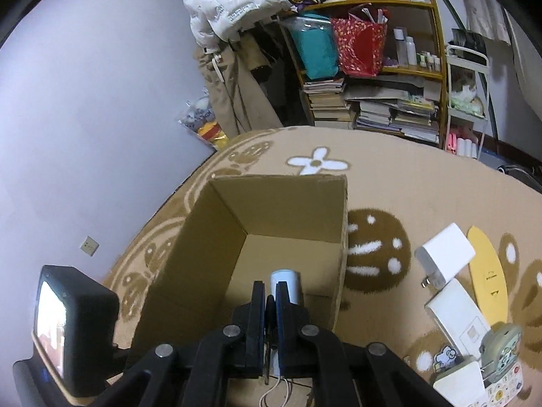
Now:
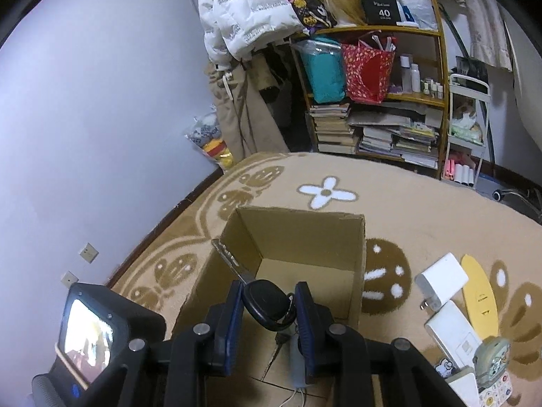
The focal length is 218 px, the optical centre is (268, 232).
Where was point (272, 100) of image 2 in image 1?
[264, 80]
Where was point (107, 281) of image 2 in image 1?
[109, 272]
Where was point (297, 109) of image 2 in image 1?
[291, 88]
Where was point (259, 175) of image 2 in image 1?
[248, 152]
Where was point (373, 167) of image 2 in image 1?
[367, 136]
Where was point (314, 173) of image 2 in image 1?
[304, 144]
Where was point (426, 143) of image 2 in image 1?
[426, 116]
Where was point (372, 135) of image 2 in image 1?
[369, 109]
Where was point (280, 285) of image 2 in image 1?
[265, 262]
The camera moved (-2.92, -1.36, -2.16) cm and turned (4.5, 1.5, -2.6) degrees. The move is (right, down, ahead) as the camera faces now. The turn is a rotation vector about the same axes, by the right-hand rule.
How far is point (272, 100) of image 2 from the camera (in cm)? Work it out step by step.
Same point in image 1: (264, 80)
Lens distortion: too large to triangulate
Depth by eye: about 102.2 cm
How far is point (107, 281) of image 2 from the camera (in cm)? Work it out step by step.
Same point in image 1: (109, 272)
Lens distortion: too large to triangulate
Depth by eye: about 98.7 cm
